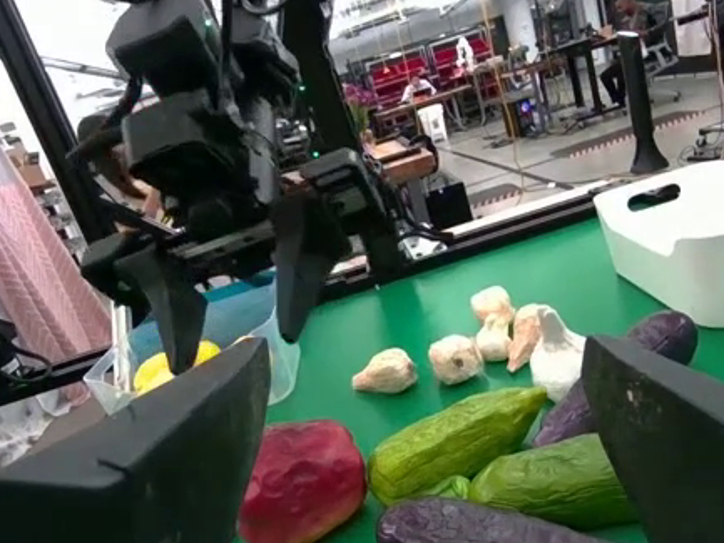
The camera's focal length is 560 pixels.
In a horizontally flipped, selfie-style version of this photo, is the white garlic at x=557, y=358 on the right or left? left
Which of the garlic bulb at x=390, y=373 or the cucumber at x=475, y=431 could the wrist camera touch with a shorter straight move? the cucumber
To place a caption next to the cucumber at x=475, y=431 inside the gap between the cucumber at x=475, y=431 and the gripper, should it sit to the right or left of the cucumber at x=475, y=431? left
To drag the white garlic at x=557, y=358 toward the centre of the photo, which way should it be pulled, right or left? left
